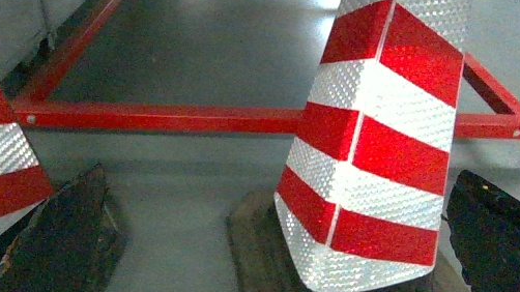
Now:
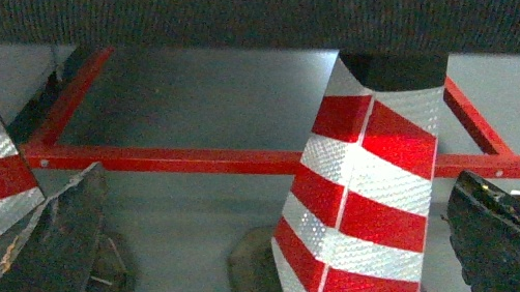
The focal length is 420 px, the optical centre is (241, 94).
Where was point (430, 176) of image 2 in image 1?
[454, 104]
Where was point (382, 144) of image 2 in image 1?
[403, 59]
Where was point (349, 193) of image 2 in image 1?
[365, 118]
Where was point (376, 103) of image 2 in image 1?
[397, 7]
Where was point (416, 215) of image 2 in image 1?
[438, 150]
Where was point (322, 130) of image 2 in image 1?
[333, 55]
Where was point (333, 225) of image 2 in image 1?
[345, 158]
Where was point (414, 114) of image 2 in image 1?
[440, 23]
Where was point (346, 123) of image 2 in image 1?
[362, 37]
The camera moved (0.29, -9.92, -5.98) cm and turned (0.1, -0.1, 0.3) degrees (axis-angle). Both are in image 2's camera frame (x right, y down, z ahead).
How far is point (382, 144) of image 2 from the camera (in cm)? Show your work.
Match in image 1: (403, 59)
Lens distortion: small
Without the rotation = (403, 59) rotated by (-0.1, 0.1, -0.3) degrees = (404, 59)
Disparity in y = 59 − 144 = -85 px
Pixels from centre = 59 − 94 = -35 px
Depth = (focal length × move down − pixels from centre × move ahead) / disparity = (420 × (-9.92) − (-35) × (-5.98)) / (-85) = (-4166.4 − 209.3) / (-85) = -4375.7 / (-85) = 51.5 cm
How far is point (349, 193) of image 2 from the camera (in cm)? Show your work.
Match in image 1: (365, 118)
Lens distortion: small
Without the rotation = (365, 118) rotated by (-0.1, 0.1, -0.3) degrees = (366, 118)
Disparity in y = 118 − 193 = -75 px
Pixels from centre = 118 − 94 = 24 px
Depth = (focal length × move down − pixels from centre × move ahead) / disparity = (420 × (-9.92) − 24 × (-5.98)) / (-75) = (-4166.4 − (-143.52)) / (-75) = -4022.88 / (-75) = 53.6 cm
